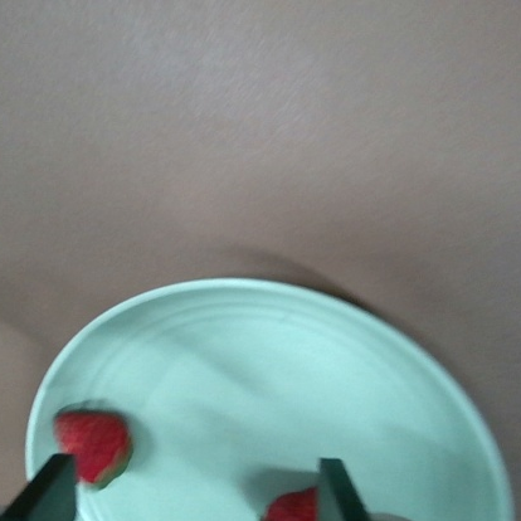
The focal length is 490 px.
Q1. Does reaching the mint-green plate at x=244, y=380 mean moving the hand left or right?
A1. right

Q2. Along the approach direction, how far must the gripper still advance to reach the mint-green plate at x=244, y=380? (in inches) No need to be exact. Digits only.
A2. 2

Q3. Where's the red strawberry at x=96, y=437 relative to the claw, left or right?
A3. left

Q4. Camera frame question: should the TCP go up or down to point at the mint-green plate at x=244, y=380?
A4. up

